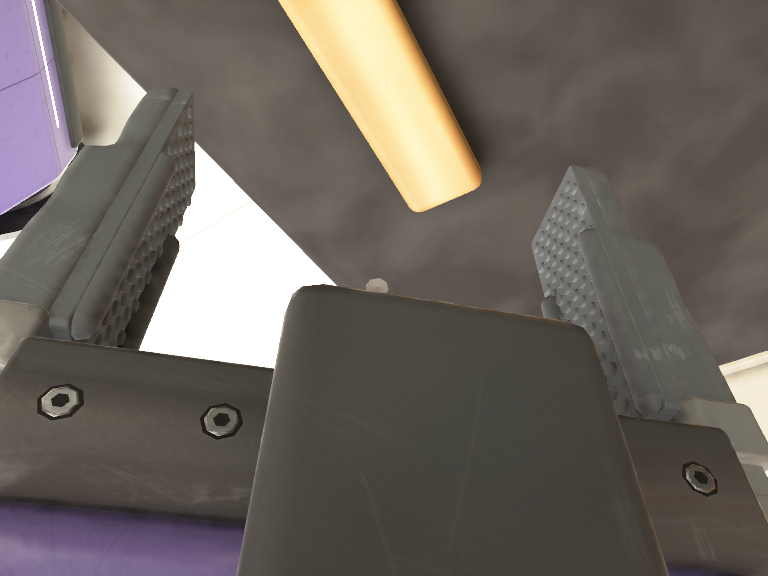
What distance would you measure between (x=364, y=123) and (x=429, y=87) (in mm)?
26

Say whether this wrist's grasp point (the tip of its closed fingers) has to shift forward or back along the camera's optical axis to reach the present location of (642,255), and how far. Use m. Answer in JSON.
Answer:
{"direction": "back", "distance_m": 0.029}

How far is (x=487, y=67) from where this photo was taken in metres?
0.208

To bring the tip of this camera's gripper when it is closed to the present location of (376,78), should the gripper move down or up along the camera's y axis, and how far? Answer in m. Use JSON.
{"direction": "up", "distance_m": 0.041}

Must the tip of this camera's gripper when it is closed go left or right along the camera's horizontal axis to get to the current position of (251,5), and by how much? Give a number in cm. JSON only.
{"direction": "left", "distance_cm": 4.3}

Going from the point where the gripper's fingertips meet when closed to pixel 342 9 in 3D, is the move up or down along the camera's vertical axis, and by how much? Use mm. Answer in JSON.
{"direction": "up", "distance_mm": 57}

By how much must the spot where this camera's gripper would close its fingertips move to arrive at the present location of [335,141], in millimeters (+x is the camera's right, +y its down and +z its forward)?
(-18, -27, 74)

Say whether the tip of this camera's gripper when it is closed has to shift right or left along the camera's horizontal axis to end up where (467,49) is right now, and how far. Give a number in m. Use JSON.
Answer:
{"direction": "right", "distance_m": 0.030}

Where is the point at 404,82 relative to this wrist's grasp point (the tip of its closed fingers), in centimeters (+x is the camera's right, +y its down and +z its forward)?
(0.8, -3.9, 4.3)

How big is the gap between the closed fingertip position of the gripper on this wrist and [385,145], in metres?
0.063

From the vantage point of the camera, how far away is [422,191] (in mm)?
228

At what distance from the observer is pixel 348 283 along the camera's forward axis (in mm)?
283

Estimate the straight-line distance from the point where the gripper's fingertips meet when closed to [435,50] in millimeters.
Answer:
75

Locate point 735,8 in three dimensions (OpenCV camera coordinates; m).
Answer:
(0.116, -0.092, 0.193)

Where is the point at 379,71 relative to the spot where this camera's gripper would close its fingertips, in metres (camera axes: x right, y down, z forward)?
(0.000, -0.042, 0.040)

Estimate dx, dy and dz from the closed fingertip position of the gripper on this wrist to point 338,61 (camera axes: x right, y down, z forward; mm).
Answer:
(-14, -45, 38)

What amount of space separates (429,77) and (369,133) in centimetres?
2.9

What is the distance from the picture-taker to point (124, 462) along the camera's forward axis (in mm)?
62

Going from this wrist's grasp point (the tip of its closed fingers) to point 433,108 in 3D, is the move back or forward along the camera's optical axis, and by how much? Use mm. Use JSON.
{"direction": "forward", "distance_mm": 49}

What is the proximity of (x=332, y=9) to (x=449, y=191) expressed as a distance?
79 mm
